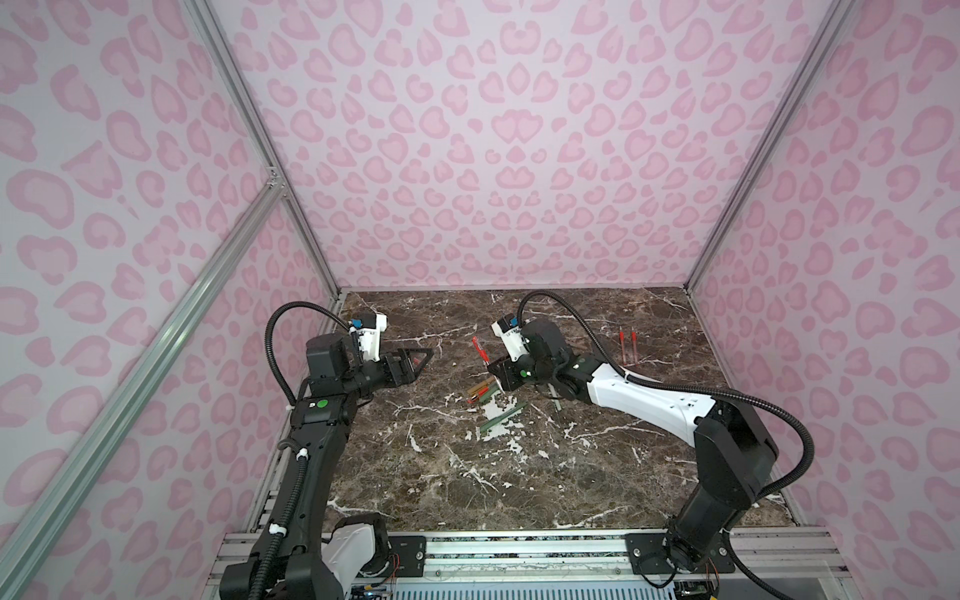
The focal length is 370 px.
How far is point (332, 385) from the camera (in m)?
0.60
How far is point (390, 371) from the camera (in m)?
0.67
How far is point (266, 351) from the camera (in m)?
0.56
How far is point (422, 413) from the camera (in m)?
0.95
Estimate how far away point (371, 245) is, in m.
1.14
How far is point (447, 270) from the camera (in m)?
1.23
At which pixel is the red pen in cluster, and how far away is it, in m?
(473, 398), 0.972 m
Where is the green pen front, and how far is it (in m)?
(522, 405), 0.960 m
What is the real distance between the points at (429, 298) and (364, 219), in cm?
30.7
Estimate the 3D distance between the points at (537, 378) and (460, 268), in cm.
60.2
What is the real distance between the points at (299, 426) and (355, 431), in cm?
41.5
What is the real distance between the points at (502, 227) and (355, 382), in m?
0.65
